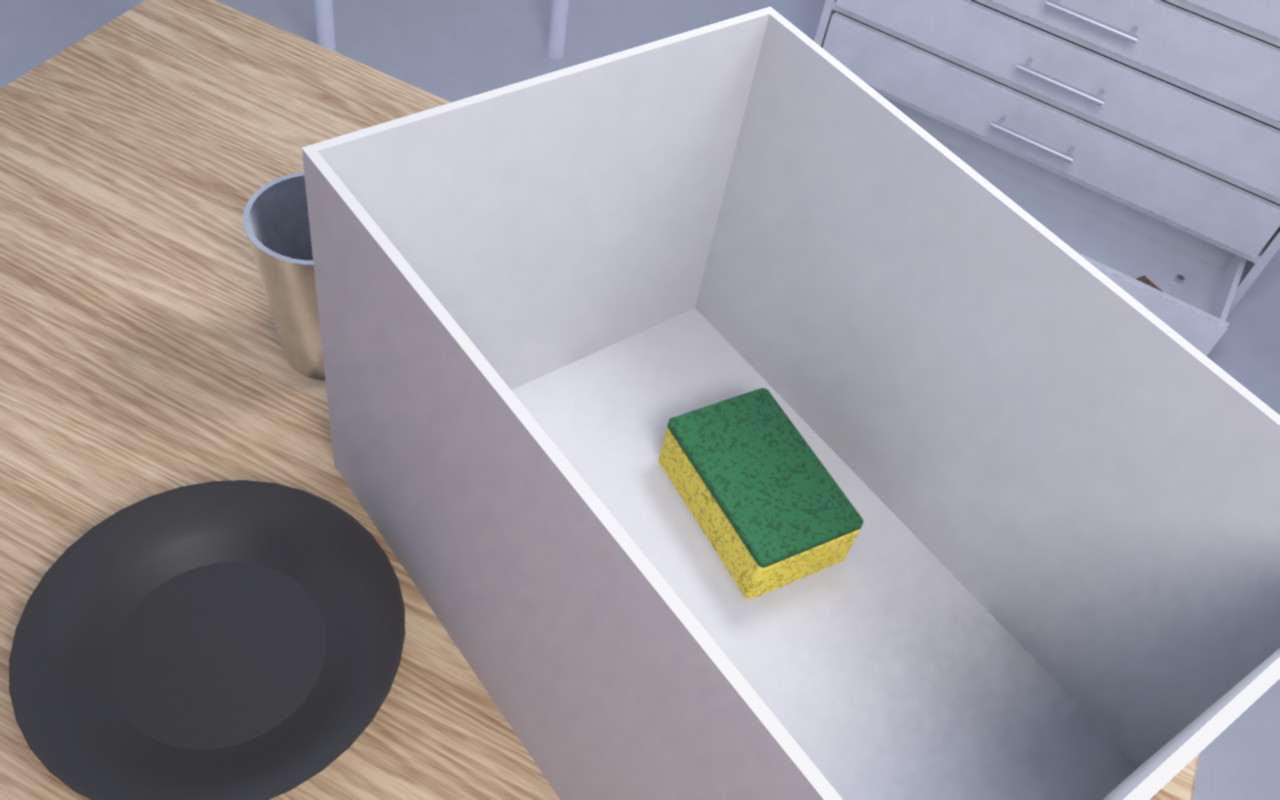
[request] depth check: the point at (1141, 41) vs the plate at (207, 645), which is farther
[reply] point at (1141, 41)
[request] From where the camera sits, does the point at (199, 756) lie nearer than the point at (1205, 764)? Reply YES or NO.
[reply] YES.
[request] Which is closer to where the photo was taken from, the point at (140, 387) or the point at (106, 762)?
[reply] point at (106, 762)
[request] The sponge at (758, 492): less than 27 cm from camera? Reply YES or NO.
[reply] NO.
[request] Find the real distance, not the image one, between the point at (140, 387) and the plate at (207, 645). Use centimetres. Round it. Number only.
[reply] 18
